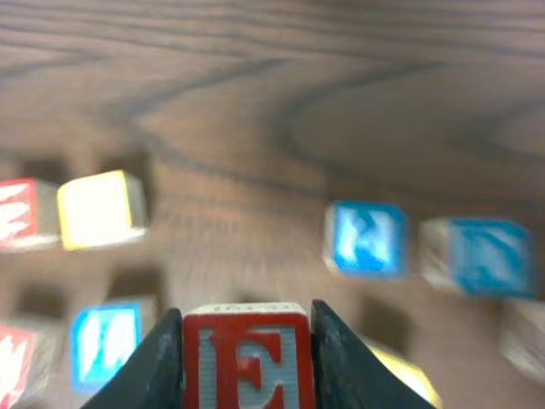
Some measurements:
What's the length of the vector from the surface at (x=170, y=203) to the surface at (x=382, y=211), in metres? 0.110 m
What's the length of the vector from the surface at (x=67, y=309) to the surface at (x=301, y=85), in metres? 0.182 m
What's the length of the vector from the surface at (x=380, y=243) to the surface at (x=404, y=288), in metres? 0.043 m
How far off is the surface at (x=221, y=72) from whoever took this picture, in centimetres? 21.3 cm
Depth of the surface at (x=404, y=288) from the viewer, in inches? 7.9 in
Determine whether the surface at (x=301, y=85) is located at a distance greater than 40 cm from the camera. No
